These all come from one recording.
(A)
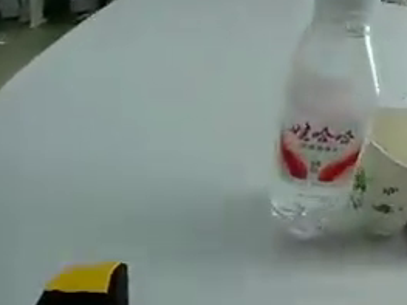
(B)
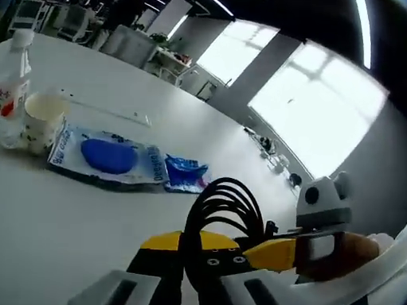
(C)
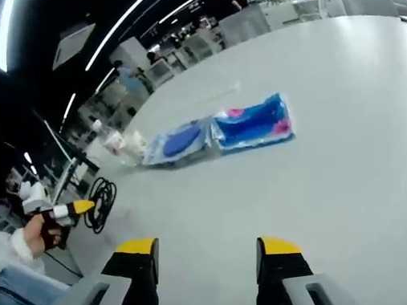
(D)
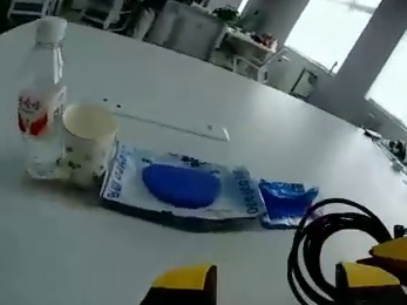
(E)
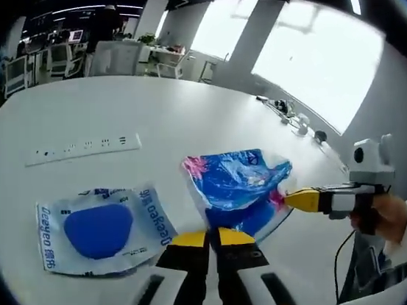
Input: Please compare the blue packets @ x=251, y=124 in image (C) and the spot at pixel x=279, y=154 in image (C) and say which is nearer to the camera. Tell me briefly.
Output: Going with the spot at pixel x=279, y=154 in image (C).
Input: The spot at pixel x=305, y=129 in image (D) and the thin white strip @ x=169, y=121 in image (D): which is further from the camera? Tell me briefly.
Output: My answer is the spot at pixel x=305, y=129 in image (D).
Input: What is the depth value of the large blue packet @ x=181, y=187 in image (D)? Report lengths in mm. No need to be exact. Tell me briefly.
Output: 326 mm, roughly.
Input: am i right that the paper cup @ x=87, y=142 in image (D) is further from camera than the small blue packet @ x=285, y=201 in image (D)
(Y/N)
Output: N.
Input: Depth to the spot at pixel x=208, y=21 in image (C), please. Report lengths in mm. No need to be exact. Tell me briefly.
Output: I'd estimate 2627 mm.
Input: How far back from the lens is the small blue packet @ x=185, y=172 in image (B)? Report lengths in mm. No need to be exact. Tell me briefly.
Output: It's 372 mm away.
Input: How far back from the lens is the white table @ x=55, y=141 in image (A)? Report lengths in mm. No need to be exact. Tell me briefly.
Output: 330 mm, roughly.
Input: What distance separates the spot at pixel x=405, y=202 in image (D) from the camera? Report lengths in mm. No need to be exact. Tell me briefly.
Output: Approximately 623 mm.
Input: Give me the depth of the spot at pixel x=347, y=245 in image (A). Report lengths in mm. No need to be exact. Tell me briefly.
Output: 217 mm or so.
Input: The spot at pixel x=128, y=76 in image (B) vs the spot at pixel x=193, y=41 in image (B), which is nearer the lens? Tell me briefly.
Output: Looks like the spot at pixel x=128, y=76 in image (B).
